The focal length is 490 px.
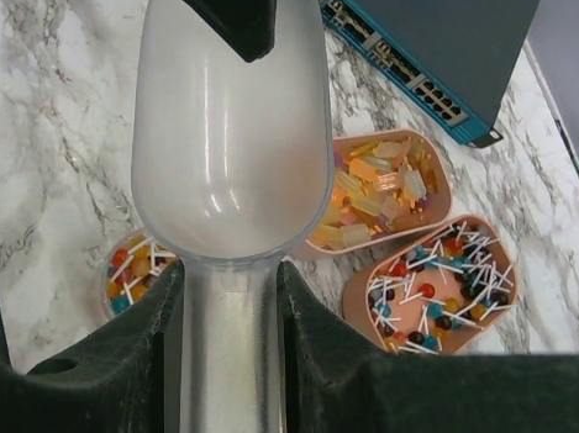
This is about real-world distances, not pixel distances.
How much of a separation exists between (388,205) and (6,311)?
33.0 centimetres

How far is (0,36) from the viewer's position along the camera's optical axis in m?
0.364

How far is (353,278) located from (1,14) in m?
0.368

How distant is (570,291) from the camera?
60.4cm

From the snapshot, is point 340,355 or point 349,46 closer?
point 340,355

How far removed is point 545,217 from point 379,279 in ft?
0.980

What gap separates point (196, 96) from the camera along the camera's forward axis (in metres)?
0.167

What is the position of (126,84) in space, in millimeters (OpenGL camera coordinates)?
(-139, 113, -403)

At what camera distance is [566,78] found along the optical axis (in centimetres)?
70.1

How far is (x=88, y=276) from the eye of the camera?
13.71 inches

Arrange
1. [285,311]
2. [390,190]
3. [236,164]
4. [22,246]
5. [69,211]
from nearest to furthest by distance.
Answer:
[285,311] → [236,164] → [22,246] → [69,211] → [390,190]

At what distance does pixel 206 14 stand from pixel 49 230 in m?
0.252

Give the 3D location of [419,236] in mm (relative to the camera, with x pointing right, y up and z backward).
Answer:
(125, -19, -480)

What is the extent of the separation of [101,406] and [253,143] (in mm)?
121

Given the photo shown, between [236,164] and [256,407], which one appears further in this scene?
[236,164]

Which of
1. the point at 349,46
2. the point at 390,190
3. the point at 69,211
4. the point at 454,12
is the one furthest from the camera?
the point at 454,12

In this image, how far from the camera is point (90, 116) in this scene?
1.251ft

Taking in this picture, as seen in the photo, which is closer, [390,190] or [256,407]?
[256,407]

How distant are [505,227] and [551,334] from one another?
130 millimetres

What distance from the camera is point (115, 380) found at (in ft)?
0.196

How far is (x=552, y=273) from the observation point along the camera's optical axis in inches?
23.48

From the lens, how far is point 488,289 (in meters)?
0.491

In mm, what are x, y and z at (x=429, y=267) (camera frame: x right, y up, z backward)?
(137, -50, -489)
